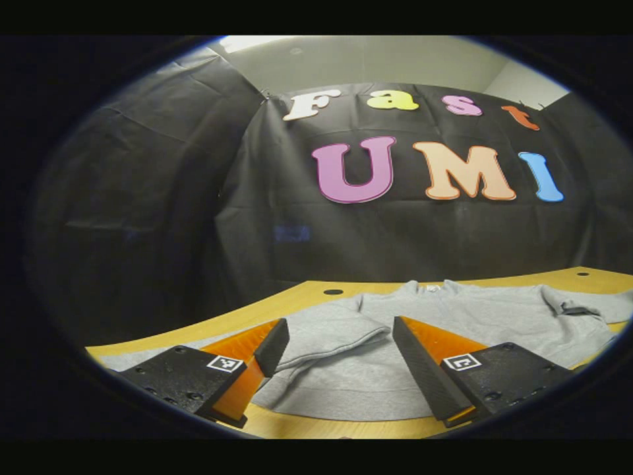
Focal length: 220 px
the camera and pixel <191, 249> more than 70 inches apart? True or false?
false
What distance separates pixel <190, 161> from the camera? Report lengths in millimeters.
646 millimeters
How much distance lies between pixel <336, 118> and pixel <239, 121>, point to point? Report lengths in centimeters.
46.1 centimeters
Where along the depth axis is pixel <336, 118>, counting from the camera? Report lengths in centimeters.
80.2 centimeters
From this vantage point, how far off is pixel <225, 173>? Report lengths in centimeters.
83.0 centimeters
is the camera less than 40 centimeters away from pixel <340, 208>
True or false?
false
